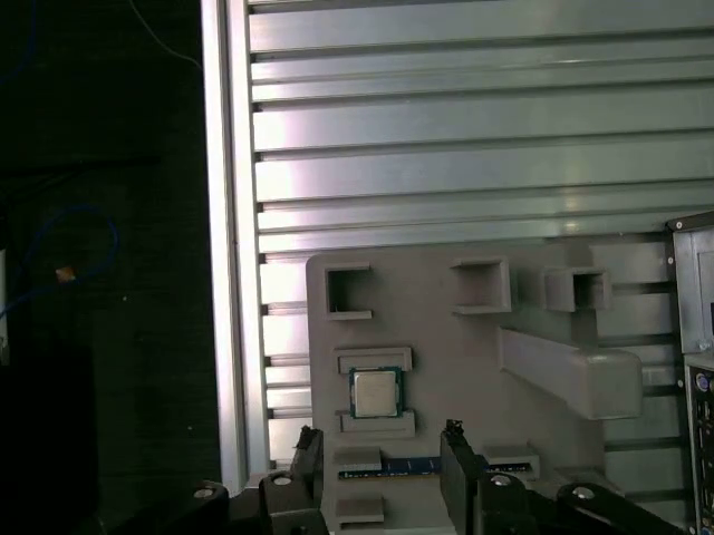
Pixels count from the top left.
As the crow flies, the surface at (119, 352) to the surface at (305, 176) is 109 centimetres.
The camera is separated from the surface at (119, 352) by 120 centimetres.
The surface at (146, 55) is farther from the camera than the surface at (305, 176) by 89 centimetres.
In camera coordinates, the surface at (619, 183) has a depth of 34 centimetres.
The distance between the lens and the surface at (633, 274) is 34 centimetres.
The surface at (383, 429) and the surface at (146, 55) are 132 centimetres apart.
The estimated depth of the surface at (94, 71) from the camera is 124 centimetres.
Going straight from the surface at (633, 274) to the surface at (94, 71) covers 144 centimetres.
